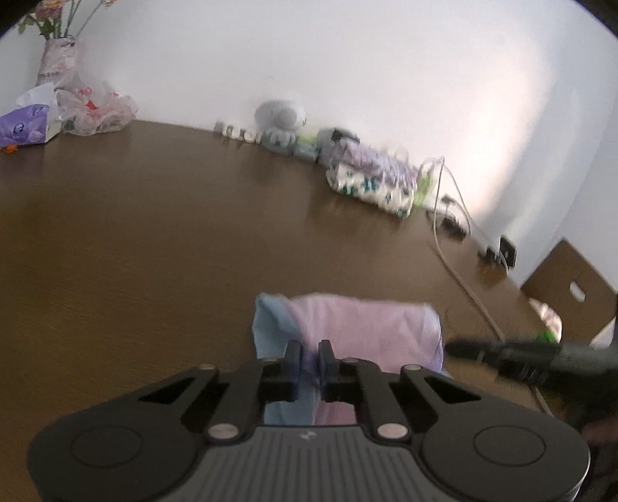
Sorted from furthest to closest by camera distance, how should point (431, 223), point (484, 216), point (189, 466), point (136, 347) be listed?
point (484, 216)
point (431, 223)
point (136, 347)
point (189, 466)

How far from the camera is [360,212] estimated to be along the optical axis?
49.8 centimetres

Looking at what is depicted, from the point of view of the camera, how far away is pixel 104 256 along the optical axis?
20.7cm

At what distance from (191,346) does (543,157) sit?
124.4cm

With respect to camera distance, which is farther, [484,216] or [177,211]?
[484,216]

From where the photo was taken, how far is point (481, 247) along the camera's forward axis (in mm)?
682

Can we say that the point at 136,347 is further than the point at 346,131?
No

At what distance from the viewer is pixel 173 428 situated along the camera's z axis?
0.057 meters

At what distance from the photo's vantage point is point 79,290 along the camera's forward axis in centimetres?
17.0

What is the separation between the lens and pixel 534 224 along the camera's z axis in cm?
95.0

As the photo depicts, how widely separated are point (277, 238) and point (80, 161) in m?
0.351

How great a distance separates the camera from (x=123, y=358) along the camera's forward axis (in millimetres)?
151

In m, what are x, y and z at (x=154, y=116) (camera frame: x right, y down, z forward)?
(-0.407, -0.432, 0.591)

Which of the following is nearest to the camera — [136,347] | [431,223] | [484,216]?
[136,347]

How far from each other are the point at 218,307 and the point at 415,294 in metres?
0.237

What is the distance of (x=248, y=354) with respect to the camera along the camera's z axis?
0.193 meters

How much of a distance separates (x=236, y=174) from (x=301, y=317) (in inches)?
13.98

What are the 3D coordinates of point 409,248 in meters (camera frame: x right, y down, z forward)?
(0.164, -0.053, 0.454)

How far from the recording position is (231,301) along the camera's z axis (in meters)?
0.226

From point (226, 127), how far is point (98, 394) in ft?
2.223

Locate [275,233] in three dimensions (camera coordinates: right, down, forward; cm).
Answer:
(-3.9, -5.6, 33.7)

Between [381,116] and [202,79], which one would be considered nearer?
[202,79]

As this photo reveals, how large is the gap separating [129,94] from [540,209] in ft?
4.954
